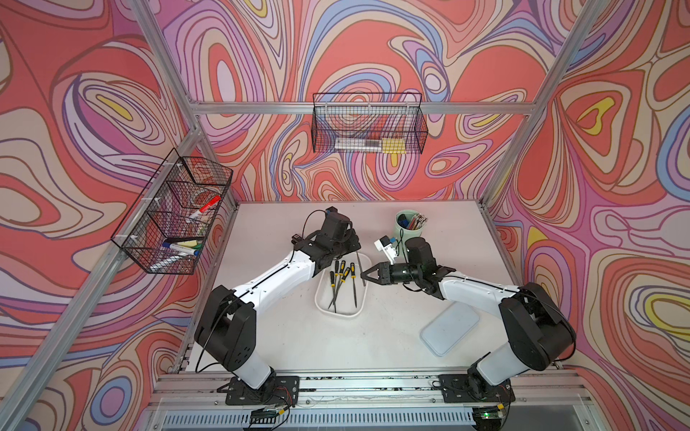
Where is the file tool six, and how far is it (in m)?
(343, 280), 0.967 m
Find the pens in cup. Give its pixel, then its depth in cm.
(416, 222), 92.0 cm
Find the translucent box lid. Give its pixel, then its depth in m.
(455, 320), 0.853 m
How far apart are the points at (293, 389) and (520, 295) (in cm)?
63.3
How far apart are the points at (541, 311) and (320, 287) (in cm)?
60.4
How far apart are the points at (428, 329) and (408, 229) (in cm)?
33.6
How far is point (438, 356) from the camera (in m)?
0.80
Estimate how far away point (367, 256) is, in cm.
96.9
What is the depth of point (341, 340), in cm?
84.2
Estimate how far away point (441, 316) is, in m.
0.88
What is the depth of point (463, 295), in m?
0.59
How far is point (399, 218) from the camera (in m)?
1.01
